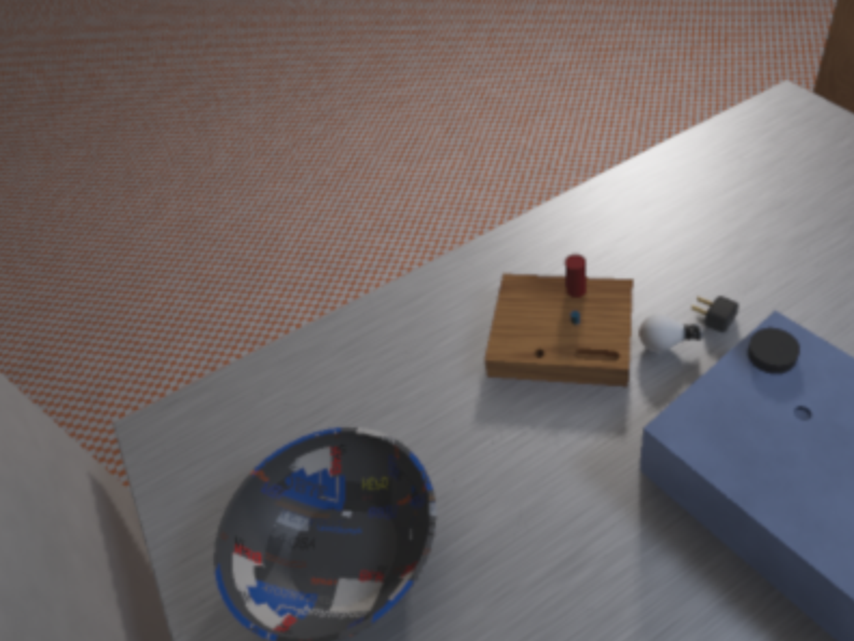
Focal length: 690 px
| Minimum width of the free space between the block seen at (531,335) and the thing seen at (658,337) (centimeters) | 0.6 |
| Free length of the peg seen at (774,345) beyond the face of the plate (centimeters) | 1.2 |
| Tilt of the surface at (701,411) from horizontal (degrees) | 0 |
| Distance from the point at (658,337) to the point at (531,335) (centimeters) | 11.6 |
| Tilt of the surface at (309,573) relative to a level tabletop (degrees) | 0 |
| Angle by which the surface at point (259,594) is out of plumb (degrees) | 39 |
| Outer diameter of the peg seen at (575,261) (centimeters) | 2.1 |
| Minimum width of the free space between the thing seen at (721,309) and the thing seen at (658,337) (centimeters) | 1.4 |
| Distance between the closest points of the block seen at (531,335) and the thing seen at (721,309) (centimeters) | 5.5 |
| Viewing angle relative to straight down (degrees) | 42 |
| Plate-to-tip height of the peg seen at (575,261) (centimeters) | 4.0 |
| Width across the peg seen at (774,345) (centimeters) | 3.8 |
